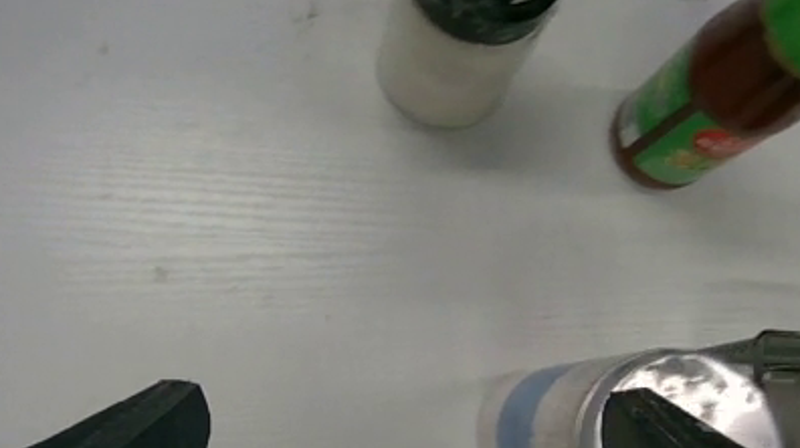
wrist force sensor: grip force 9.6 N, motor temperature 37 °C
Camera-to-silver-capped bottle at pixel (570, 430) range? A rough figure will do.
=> 230mm.
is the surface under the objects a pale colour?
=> yes, it's whitish grey
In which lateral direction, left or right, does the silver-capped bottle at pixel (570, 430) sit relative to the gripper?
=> Right.
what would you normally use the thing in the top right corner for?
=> it looks like a sauce bottle, so it's for storing and pouring sauce onto food.
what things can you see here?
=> a dark-lidded jar, a brown bottle with a green label, a silver-topped container, black gripper fingers
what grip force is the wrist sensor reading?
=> the grip force is 9.6 N.
